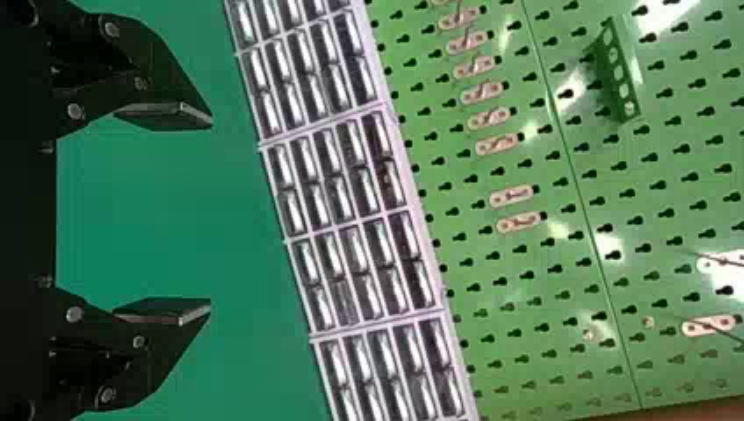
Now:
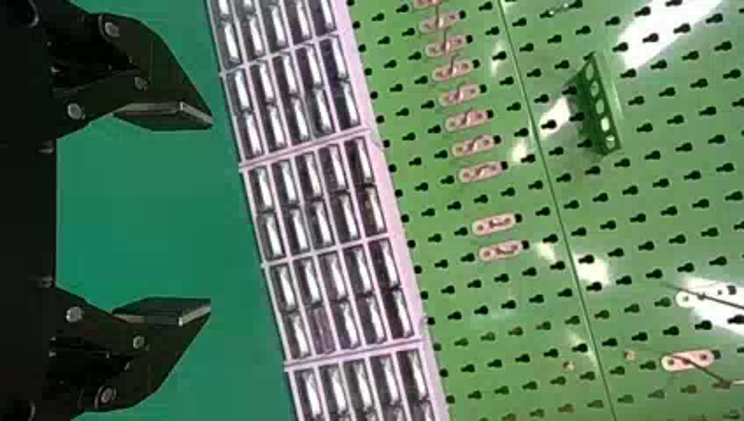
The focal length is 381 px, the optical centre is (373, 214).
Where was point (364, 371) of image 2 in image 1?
[387, 340]
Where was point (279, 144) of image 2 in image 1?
[297, 122]
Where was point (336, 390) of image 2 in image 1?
[360, 359]
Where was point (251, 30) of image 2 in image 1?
[265, 9]
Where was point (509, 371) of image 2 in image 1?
[529, 340]
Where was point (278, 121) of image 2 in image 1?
[295, 99]
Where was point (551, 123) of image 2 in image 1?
[568, 92]
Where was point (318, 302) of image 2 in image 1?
[340, 276]
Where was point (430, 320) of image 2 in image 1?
[449, 292]
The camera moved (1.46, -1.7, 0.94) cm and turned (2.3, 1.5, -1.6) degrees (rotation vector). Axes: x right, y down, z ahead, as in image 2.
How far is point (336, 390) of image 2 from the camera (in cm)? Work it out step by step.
Match in image 1: (360, 359)
Lens distortion: small
Without the rotation = (360, 359) rotated by (-2.3, -1.5, 1.6) degrees = (345, 376)
Shift in y = 376 - 390 = -14 px
Pixels from centre = 376 - 214 = 162 px
Depth = (focal length × move down - pixels from centre × move ahead) / shift = (381 × (-1.7) - 162 × 0.94) / (-14) = (-647.7 - 152.28) / (-14) = -799.98 / (-14) = 57.1 cm
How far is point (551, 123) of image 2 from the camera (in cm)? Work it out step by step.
Match in image 1: (568, 92)
Lens distortion: small
Without the rotation = (568, 92) rotated by (-2.3, -1.5, 1.6) degrees = (556, 115)
Shift in y = 115 - 123 = -8 px, too small to triangulate
Depth ≈ 68.0 cm
